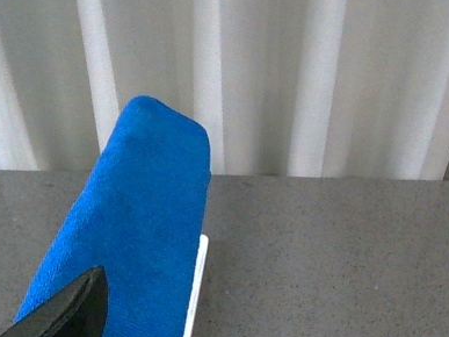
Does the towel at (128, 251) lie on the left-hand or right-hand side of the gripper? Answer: left
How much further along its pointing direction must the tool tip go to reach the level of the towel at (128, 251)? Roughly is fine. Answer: 6 inches
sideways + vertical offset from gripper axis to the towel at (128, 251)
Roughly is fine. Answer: left: 3 inches, down: 4 inches
